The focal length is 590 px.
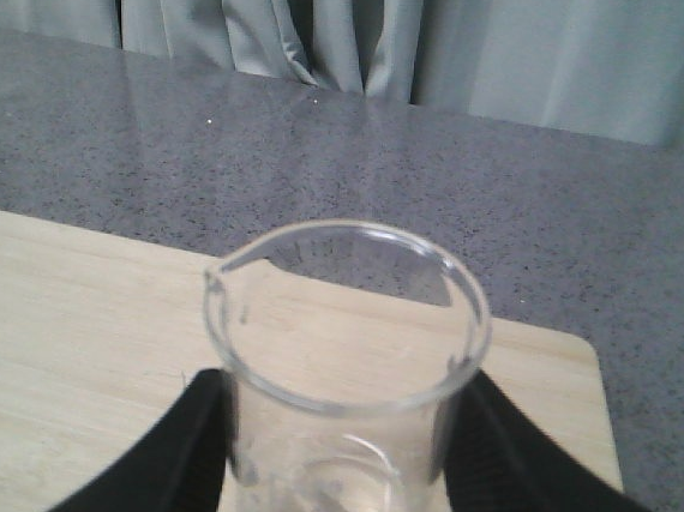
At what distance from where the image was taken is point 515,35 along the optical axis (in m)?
0.481

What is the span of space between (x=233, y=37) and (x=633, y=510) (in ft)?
1.775

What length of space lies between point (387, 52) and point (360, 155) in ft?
0.469

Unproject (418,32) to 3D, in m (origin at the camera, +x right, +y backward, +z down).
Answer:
(0.063, -0.484, -0.183)

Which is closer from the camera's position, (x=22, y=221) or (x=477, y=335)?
(x=477, y=335)

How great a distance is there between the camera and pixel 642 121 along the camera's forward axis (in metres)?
0.470

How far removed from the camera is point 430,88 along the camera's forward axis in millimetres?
521

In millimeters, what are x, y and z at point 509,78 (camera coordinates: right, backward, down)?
(141, -497, -150)

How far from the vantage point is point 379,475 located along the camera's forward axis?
4.20 inches

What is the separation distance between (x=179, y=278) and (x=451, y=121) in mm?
321

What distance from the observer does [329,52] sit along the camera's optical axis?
507 millimetres

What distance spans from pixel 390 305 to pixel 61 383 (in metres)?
0.102

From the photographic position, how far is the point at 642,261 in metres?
0.305

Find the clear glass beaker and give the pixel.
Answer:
[346, 384]

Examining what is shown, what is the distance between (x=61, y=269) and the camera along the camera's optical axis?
21.9 centimetres

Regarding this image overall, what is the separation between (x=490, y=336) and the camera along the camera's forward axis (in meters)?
0.149

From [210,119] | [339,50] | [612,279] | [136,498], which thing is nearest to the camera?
[136,498]

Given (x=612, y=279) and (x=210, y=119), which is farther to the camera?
(x=210, y=119)
